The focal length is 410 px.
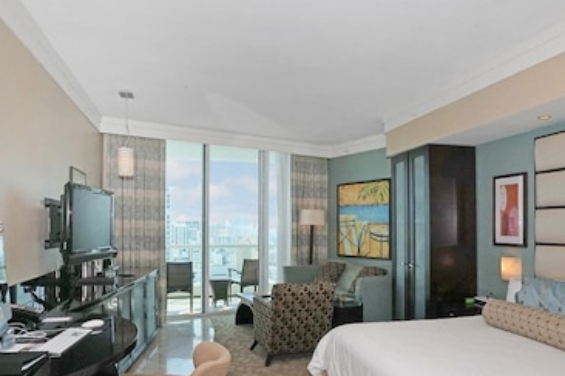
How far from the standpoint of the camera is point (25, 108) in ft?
9.45

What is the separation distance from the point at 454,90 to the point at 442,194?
117 centimetres

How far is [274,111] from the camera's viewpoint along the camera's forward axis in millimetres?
5046

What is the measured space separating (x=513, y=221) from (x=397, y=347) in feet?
7.12

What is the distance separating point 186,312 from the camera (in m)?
6.21

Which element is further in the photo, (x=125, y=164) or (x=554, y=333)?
(x=125, y=164)

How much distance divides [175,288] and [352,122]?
3461 millimetres

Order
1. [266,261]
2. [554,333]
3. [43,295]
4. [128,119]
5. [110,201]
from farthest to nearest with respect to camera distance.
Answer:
[266,261] → [128,119] → [110,201] → [43,295] → [554,333]

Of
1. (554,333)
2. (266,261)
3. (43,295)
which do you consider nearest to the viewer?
(554,333)

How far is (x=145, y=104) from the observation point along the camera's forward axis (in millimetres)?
4853

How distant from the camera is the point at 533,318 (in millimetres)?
2686

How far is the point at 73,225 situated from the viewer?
3.07 meters

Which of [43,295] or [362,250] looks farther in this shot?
[362,250]

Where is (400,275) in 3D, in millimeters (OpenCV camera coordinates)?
(1503, 1117, 5064)

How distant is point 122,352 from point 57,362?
0.25 meters

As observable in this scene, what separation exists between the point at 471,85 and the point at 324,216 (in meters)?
3.58

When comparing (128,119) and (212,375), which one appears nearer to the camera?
(212,375)

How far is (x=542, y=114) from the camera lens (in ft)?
10.8

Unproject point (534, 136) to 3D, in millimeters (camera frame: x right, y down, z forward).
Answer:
(2325, -462, 3749)

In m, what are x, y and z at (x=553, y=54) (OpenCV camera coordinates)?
(1.92, -0.93, 2.93)

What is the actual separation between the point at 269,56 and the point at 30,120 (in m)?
1.80

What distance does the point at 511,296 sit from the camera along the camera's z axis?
3422 millimetres

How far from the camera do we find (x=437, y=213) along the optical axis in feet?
14.9
